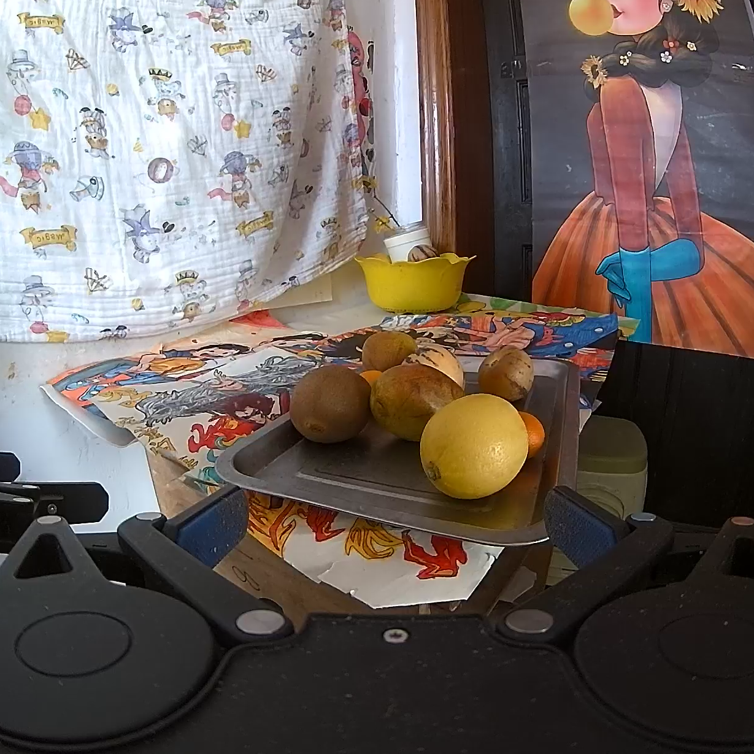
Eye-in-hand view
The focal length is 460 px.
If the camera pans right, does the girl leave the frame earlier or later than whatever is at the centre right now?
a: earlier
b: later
b: later
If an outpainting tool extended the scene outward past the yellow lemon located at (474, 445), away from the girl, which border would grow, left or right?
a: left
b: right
a: left
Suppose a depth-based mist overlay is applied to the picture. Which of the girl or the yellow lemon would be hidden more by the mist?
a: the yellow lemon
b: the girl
b: the girl
